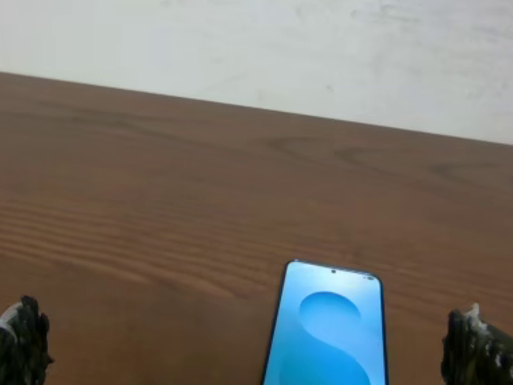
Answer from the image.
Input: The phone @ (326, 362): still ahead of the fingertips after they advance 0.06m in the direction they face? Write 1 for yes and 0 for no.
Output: 1
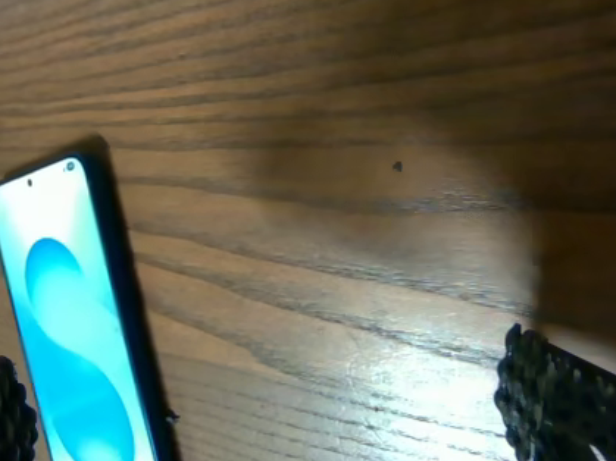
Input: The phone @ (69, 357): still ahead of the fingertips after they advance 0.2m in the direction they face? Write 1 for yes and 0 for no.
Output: 0
